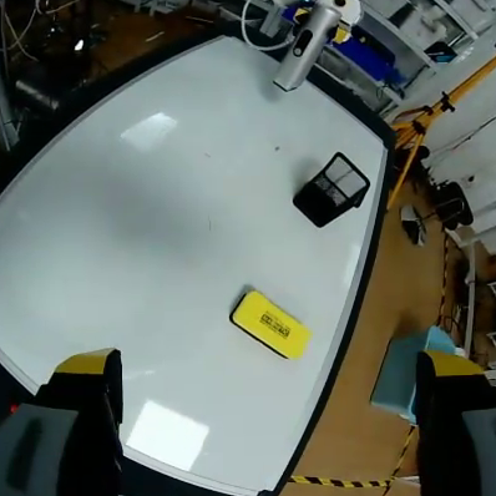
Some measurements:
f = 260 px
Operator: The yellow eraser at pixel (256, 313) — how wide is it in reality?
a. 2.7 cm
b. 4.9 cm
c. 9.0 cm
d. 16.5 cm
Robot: b.
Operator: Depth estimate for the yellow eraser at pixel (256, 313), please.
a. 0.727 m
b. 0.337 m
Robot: b.
